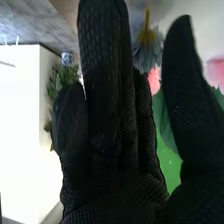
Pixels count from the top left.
how far away is the point at column 22, row 31 from the camera in this shot
(in metres) No need to be exact.
around 1.8 m
I want to know how far the point at column 30, row 43 is from the camera. (in metres) No need to be exact.
around 2.0 m
Of the point at column 32, row 17 and the point at column 30, row 78, which one is farther from the camera?
the point at column 30, row 78
